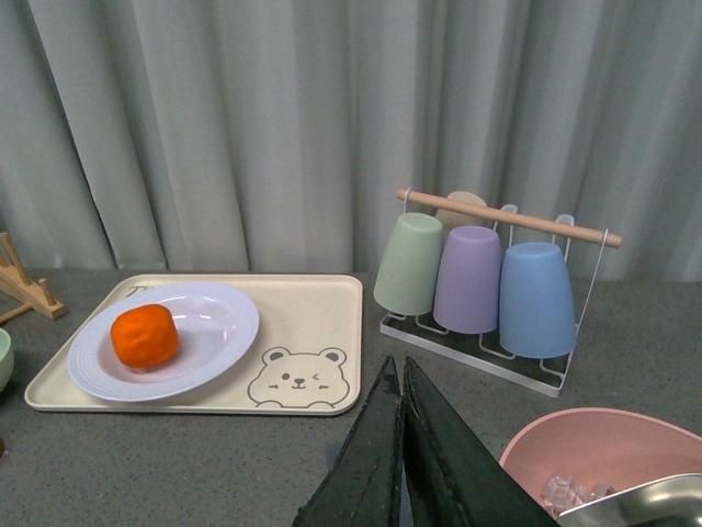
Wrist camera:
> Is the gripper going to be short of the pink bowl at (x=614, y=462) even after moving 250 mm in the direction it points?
nope
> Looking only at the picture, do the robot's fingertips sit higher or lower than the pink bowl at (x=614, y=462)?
higher
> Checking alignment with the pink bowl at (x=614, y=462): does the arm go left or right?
right
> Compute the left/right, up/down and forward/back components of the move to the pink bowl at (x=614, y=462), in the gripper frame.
right: 204 mm, down: 240 mm, forward: 149 mm
